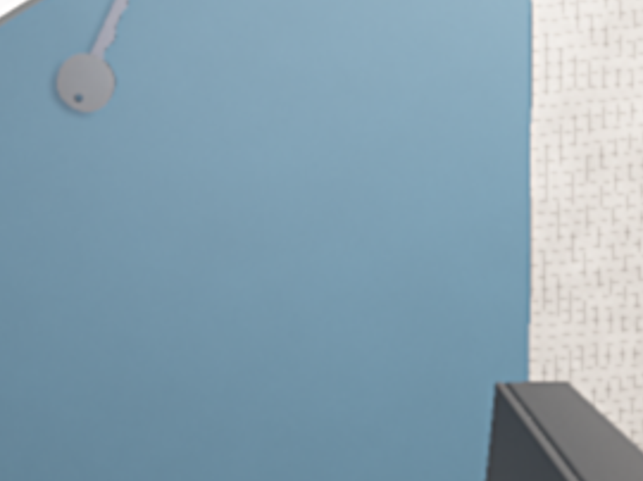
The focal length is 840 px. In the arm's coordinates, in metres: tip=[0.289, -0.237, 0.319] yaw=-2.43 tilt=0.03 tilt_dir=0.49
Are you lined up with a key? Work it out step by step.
Key: at (91, 67)
Going straight down, the gripper lands at: (223, 114)
Gap right in the image ≈ -0.059 m
Gap up in the image ≈ 0.022 m
Image right, in the arm's axes = (cos(yaw), sin(yaw)) = (cos(-2.43), sin(-2.43)) = (-0.757, -0.653)
Image up, in the arm's axes = (-sin(yaw), cos(yaw)) = (0.653, -0.757)
Move = gap right × image right + gap up × image up = -0.059 × (-0.757, -0.653) + 0.022 × (0.653, -0.757) = (0.059, 0.022) m
Target = tip + move = (0.289, -0.237) + (0.059, 0.022) = (0.348, -0.215) m
Distance to move = √(0.059² + 0.022²) = 0.063 m
Lined up (within 0.02 m)? 0.063 ≥ 0.02, so no
